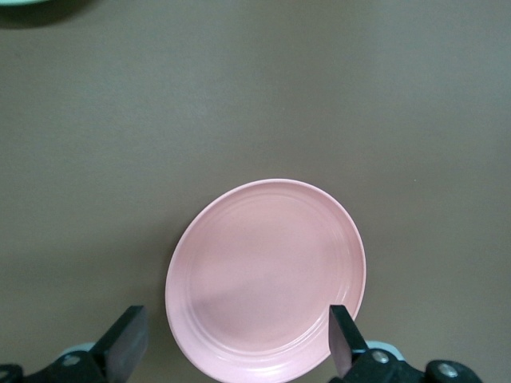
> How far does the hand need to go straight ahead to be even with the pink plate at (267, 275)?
about 14.5 centimeters
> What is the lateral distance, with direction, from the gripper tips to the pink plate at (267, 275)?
2.0 centimeters to the right
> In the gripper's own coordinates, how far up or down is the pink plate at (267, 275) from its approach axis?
3.2 centimeters down
